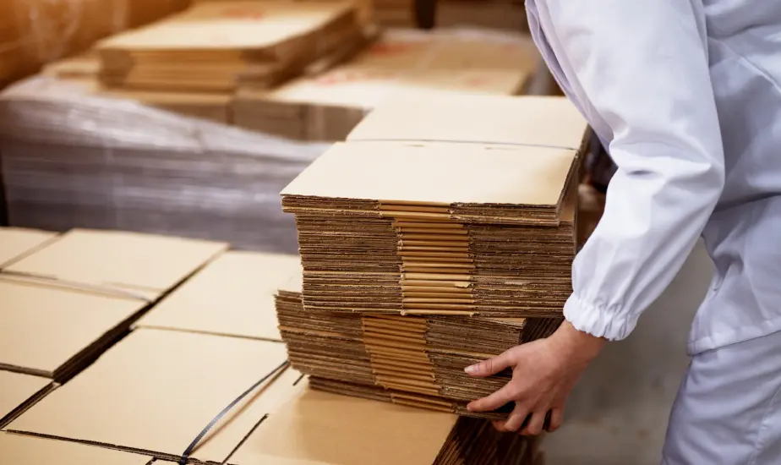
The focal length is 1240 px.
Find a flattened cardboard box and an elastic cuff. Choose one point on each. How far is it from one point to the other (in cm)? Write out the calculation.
Flattened cardboard box: pixel (437, 175), depth ~ 164.7 cm
Elastic cuff: pixel (598, 320), depth ~ 147.4 cm
Gap across the image ~ 25.7 cm
Depth gap = 164.7 - 147.4 = 17.3 cm
Distance = sqrt(gap across the image**2 + depth gap**2) = sqrt(25.7**2 + 17.3**2) = 31.0 cm
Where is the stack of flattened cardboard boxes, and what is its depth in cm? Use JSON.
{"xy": [433, 246], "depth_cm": 159.6}
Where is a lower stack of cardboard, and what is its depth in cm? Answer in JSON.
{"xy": [401, 352], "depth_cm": 167.8}
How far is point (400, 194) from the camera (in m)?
1.584
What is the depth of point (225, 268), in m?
2.166
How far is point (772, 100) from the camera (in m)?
1.494
